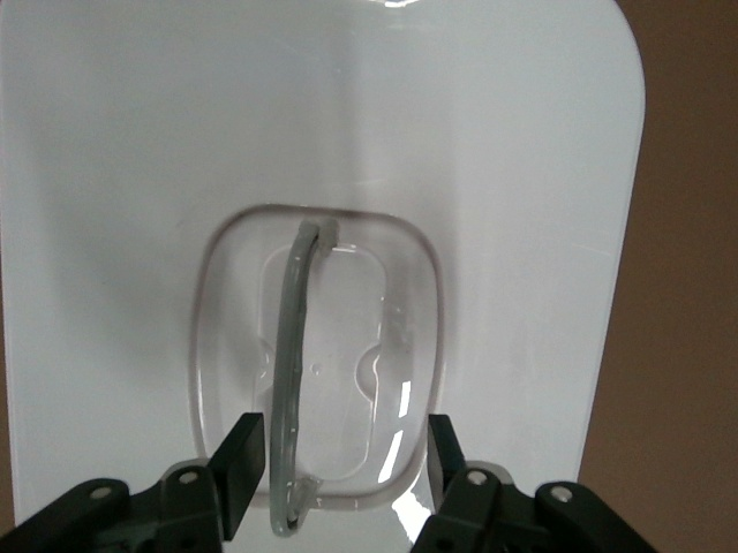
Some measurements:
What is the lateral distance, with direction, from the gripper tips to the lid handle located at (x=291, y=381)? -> 2.0 centimeters left
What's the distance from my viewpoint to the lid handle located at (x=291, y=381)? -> ~16.9 centimeters
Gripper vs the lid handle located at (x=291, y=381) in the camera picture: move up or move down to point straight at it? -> Up
